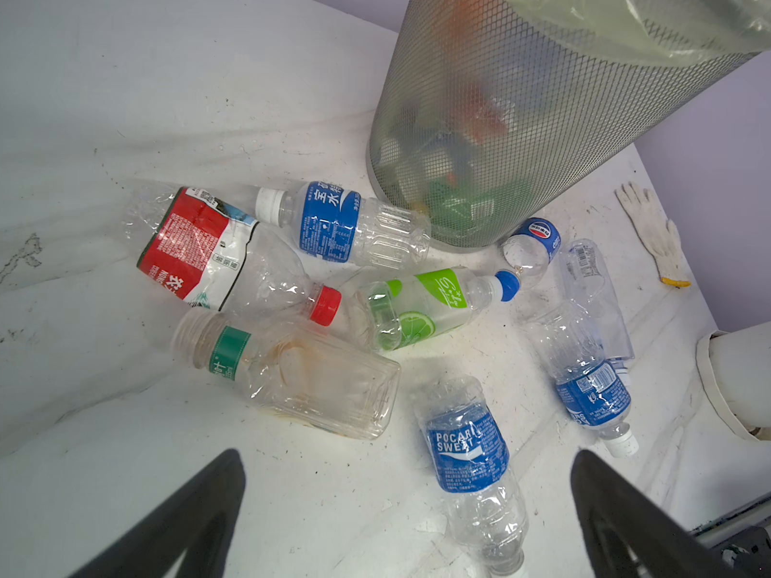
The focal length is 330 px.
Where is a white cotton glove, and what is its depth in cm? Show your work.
Position in the image: (658, 233)
Edge pixels: (631, 183), (685, 286)
Size in pixels = sqrt((685 - 631)^2 + (286 - 183)^2) = 116 px
Physical size ≈ 21.2 cm
Distance from the camera = focal length * physical size / size in pixels = 330 * 21.2 / 116 = 60.3 cm
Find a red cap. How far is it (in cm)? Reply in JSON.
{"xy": [330, 297], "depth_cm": 28.2}
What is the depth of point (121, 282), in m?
0.25
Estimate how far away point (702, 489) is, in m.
0.43
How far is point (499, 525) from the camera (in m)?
0.25
